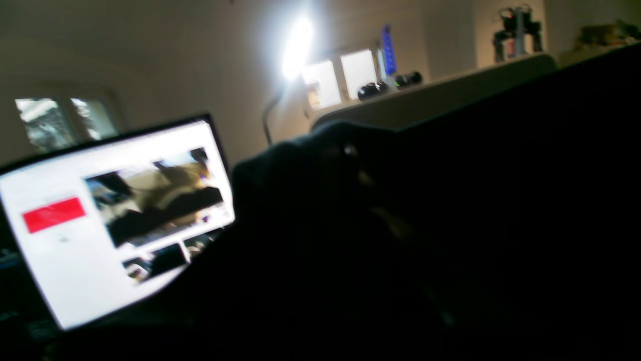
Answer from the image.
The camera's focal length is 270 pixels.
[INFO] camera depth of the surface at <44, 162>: 19.8 in
